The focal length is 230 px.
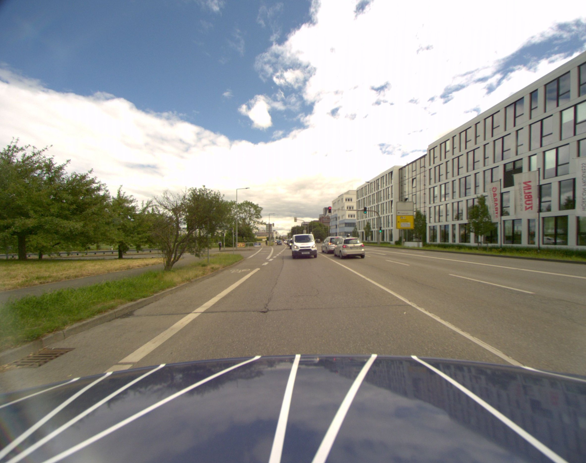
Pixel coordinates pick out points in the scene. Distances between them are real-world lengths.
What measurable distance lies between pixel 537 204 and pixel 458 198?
17652 millimetres

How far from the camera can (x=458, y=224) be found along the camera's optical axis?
114 ft

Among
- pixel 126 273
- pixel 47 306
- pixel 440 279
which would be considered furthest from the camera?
pixel 126 273

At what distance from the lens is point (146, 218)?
20.9 m

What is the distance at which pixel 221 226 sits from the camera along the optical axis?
399 inches

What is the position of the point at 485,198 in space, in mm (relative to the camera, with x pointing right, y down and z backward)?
(21444, -3650, -24840)

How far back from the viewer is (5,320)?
13.5 feet

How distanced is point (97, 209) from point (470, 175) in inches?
1674

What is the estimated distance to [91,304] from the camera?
5055mm

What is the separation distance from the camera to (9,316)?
4142 millimetres

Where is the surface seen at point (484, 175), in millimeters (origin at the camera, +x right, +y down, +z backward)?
(26223, -7634, -30626)

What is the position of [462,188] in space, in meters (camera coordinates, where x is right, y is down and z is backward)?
(26.27, -6.56, -34.68)

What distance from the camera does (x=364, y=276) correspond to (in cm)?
916

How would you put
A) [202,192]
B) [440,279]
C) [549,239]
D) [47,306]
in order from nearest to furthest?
[47,306] < [440,279] < [202,192] < [549,239]

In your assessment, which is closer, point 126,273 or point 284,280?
point 284,280

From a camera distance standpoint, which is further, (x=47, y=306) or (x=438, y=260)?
(x=438, y=260)

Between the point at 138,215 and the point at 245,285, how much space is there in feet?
64.1

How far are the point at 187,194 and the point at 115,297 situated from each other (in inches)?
184

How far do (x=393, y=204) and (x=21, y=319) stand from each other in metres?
58.2

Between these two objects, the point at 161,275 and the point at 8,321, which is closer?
the point at 8,321

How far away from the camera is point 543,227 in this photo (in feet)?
77.6

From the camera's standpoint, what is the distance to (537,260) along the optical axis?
37.2ft

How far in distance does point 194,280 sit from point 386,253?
1727cm
